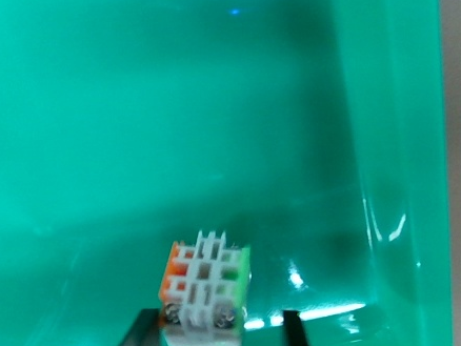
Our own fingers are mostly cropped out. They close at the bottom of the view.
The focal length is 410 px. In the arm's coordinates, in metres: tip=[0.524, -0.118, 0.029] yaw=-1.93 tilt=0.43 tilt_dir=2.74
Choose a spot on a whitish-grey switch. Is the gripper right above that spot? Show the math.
Whitish-grey switch: at (207, 284)
Where the gripper would land: (219, 332)
Offset right in the image: about -0.003 m
Offset up in the image: about 0.023 m
Image right, in the arm's axes = (cos(yaw), sin(yaw)) = (cos(-1.93), sin(-1.93)) = (-0.352, -0.936)
Image up, in the arm's axes = (-sin(yaw), cos(yaw)) = (0.936, -0.352)
Move = offset right * image right + offset up * image up = -0.003 * (-0.352, -0.936) + 0.023 * (0.936, -0.352) = (0.023, -0.005) m
Goal = tip + move = (0.524, -0.118) + (0.023, -0.005) = (0.547, -0.123) m
Length of the move = sqrt(0.023^2 + (-0.005)^2) = 0.024 m
Lined up (within 0.02 m)? 0.024 >= 0.02, so no
